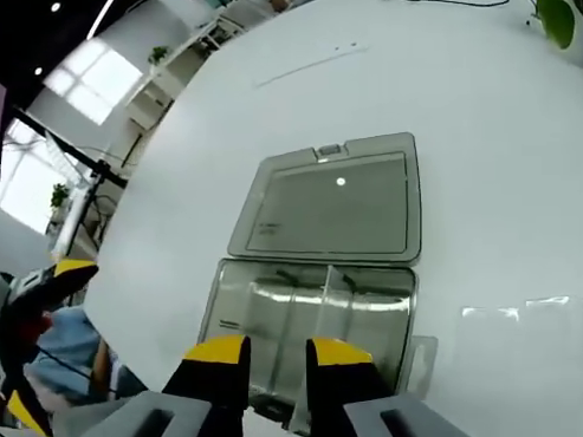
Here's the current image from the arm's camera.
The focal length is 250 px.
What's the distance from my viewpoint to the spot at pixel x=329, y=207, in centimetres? About 20.8 centimetres.
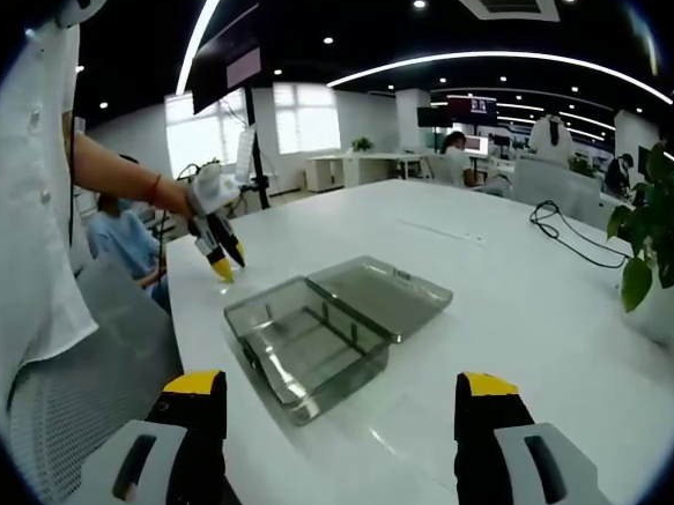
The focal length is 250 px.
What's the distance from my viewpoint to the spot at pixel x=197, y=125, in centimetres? About 375.5 centimetres.
